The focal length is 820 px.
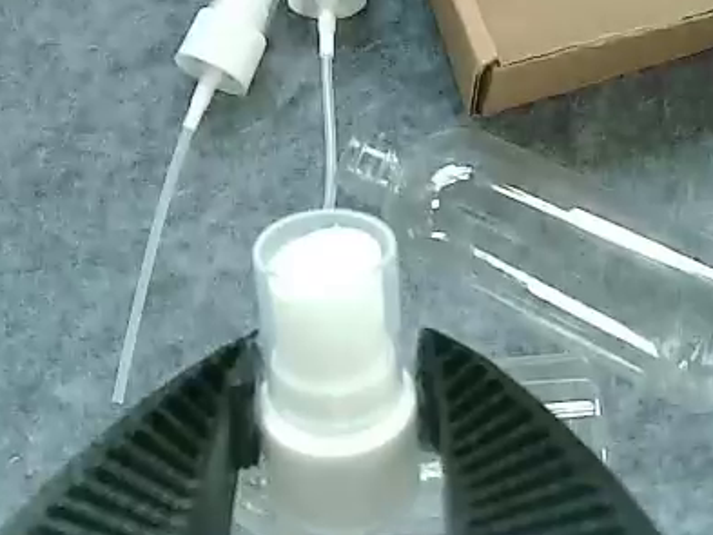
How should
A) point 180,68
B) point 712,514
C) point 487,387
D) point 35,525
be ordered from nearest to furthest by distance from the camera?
point 35,525
point 487,387
point 712,514
point 180,68

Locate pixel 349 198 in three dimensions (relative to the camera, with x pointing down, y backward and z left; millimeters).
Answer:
(-20, -238, 2)

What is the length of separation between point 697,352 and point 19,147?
206mm

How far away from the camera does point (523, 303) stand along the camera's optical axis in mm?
231

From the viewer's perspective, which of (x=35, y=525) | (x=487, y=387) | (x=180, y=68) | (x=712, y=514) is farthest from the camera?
(x=180, y=68)

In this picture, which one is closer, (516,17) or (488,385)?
(488,385)

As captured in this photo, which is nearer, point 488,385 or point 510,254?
point 488,385

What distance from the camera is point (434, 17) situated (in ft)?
0.785

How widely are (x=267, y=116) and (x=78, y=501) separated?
16.6 centimetres

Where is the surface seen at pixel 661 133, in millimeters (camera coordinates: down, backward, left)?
(-38, -235, -86)

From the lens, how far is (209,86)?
0.234m

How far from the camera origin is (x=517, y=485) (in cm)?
9.7

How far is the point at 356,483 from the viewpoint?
0.117 metres

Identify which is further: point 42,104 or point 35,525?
point 42,104

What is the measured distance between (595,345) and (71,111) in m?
0.169

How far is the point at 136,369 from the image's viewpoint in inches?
9.33

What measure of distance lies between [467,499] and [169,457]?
0.037m

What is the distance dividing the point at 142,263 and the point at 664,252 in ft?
0.488

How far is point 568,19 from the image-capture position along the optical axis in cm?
23.9

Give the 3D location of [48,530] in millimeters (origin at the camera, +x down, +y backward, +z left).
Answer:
(29, -90, 34)

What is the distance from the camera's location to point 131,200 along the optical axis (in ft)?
0.798

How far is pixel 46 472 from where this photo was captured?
0.236 metres

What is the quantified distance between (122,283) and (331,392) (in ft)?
0.471
